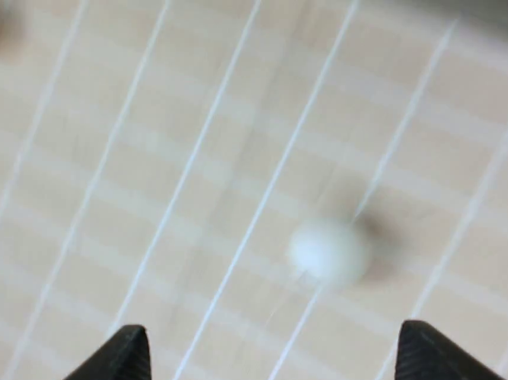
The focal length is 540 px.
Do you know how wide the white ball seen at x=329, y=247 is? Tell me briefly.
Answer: Approximately 0.043 metres.
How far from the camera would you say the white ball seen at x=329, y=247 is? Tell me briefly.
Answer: The depth is 0.281 metres.
